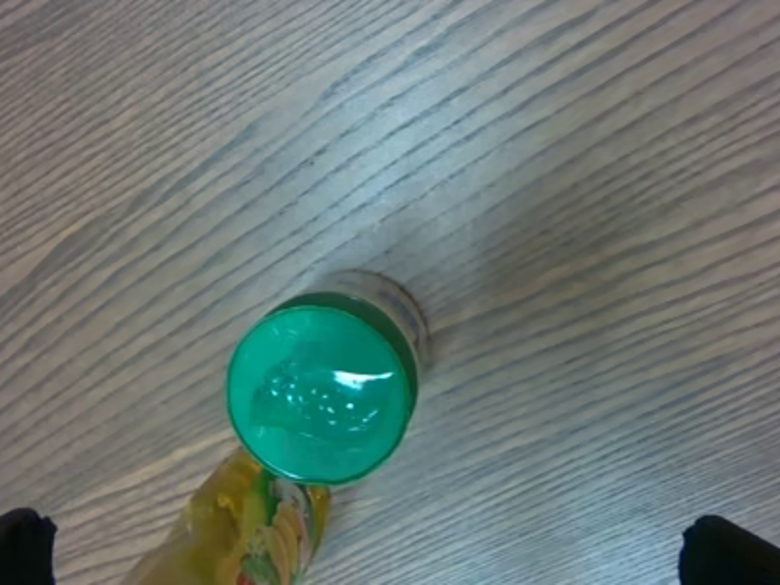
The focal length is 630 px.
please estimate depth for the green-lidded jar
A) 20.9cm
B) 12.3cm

A

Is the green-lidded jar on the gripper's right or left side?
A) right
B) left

B

